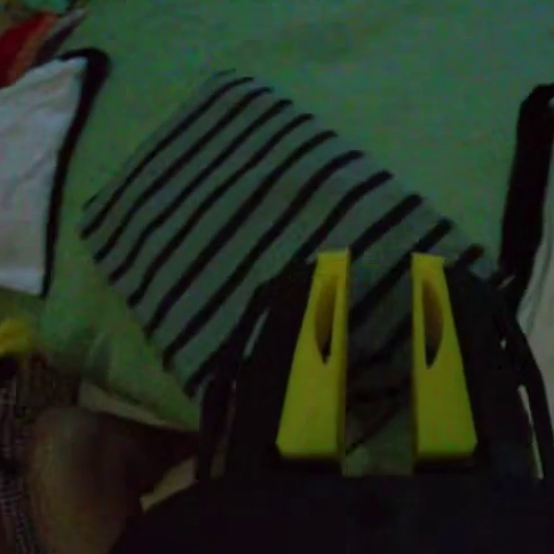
The camera sees the point at (177, 284) at a depth of 33.8 cm.
From the point at (419, 39) to the point at (177, 284) it is 42.5 cm.
The camera depth at the point at (364, 230) is 28.4 cm.
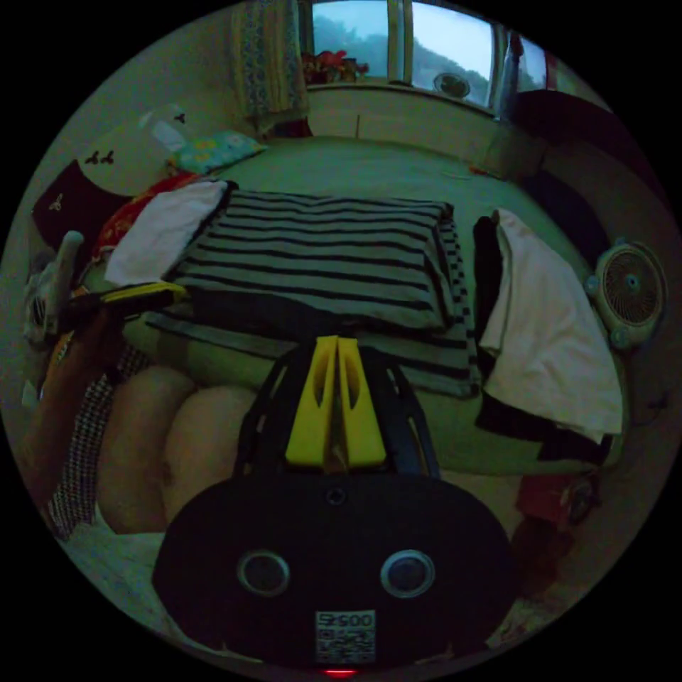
The camera sees the point at (505, 462) at a depth of 22.5 cm.
From the point at (300, 207) to the point at (495, 366) it is 50.5 cm.
The camera depth at the point at (344, 509) is 4.2 cm.
